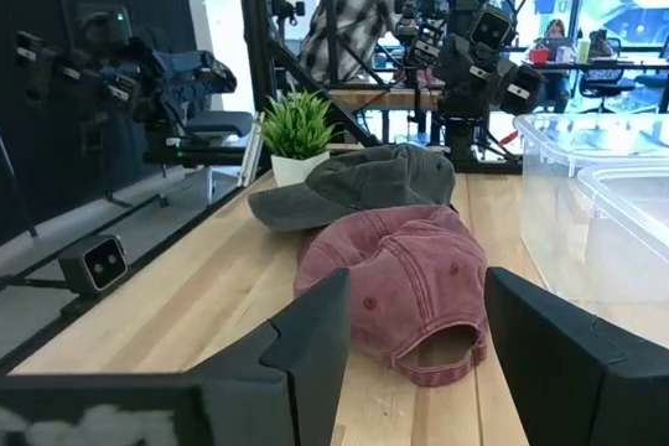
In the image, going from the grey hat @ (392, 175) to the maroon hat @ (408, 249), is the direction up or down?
down

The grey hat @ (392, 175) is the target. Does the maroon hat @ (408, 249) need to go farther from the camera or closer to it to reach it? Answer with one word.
farther

